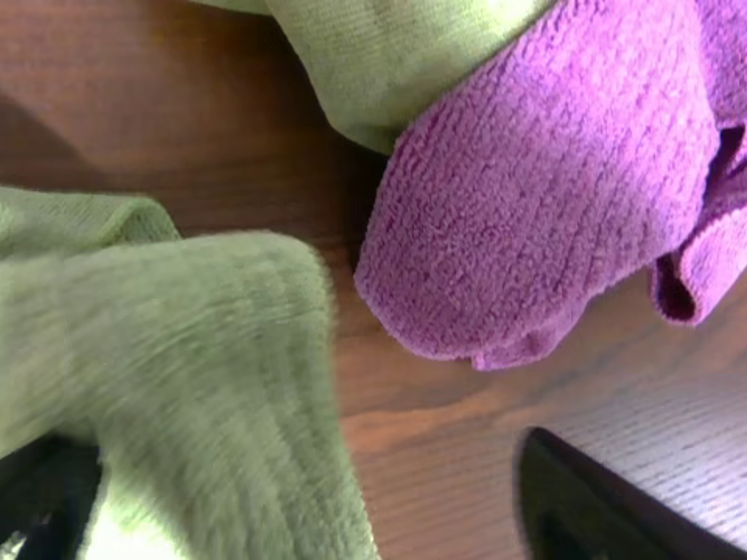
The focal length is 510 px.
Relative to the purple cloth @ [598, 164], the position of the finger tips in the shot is lower.
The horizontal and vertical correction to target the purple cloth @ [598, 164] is 4in to the right and 2in up.
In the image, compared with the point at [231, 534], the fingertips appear higher.
